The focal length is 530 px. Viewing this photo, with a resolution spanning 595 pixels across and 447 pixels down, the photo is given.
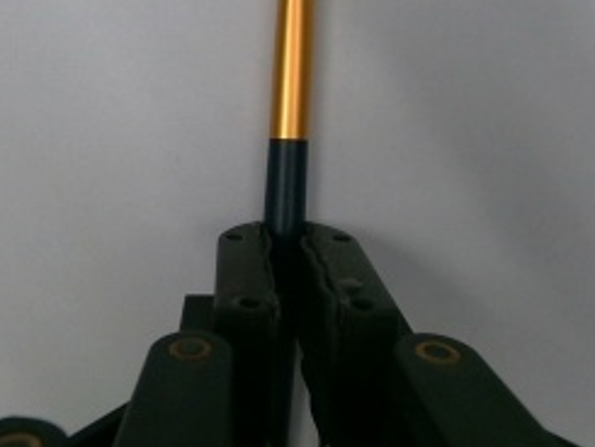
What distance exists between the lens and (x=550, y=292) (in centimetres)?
11.2

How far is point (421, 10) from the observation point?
4.06 inches

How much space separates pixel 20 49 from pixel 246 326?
3.00 inches

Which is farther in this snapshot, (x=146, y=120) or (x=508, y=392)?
(x=146, y=120)

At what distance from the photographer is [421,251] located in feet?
0.361

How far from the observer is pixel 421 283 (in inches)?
4.36

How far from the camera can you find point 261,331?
2.74 inches

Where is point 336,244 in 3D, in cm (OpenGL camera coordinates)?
(0.6, -0.3, -8.7)

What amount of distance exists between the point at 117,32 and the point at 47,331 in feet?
0.213

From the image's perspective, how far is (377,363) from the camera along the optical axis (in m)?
0.071

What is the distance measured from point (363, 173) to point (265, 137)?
0.067 ft

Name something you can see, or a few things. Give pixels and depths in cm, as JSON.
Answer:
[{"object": "pen", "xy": [292, 44], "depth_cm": 9.7}]

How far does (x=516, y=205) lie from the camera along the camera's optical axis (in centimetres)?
10.9

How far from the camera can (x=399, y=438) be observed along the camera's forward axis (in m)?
0.067

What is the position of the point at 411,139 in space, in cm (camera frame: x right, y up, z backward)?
(2.2, 1.6, -10.7)

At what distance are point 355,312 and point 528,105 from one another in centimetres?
6.2

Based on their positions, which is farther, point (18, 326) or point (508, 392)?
point (18, 326)
